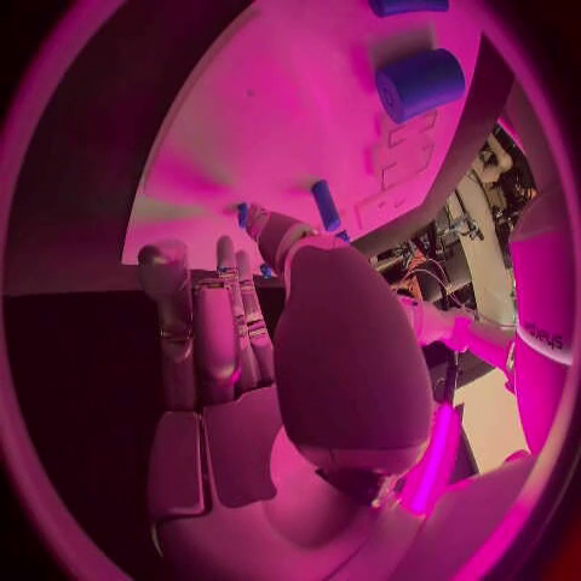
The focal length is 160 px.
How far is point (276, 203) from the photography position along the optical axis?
156mm

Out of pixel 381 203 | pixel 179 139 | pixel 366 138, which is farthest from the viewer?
pixel 381 203

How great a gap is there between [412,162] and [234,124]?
0.581ft

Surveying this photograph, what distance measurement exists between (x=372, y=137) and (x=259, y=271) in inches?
10.80

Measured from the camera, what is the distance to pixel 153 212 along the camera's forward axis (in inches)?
3.82

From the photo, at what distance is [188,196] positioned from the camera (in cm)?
10.4

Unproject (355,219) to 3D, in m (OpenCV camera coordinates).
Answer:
(0.116, -0.095, 0.254)

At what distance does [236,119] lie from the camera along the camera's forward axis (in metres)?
0.073

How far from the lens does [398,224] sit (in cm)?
37.8

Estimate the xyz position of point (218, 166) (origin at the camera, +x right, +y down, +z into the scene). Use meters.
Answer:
(-0.048, -0.069, 0.095)

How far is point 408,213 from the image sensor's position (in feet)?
1.065

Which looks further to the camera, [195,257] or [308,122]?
[195,257]

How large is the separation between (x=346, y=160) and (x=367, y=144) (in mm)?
23

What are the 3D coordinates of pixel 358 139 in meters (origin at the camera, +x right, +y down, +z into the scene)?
(0.062, -0.103, 0.110)

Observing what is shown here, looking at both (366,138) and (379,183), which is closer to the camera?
(366,138)

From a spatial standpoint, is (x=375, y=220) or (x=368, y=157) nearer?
(x=368, y=157)

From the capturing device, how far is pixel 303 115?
3.27 inches

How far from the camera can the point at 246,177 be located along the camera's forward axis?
0.114 metres

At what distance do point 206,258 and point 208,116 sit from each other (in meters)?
0.162

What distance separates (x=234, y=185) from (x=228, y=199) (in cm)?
1.3

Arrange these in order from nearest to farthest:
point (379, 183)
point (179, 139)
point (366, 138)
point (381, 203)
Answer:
point (179, 139)
point (366, 138)
point (379, 183)
point (381, 203)

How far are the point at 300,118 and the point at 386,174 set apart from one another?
11.0cm

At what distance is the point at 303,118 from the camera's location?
85 millimetres
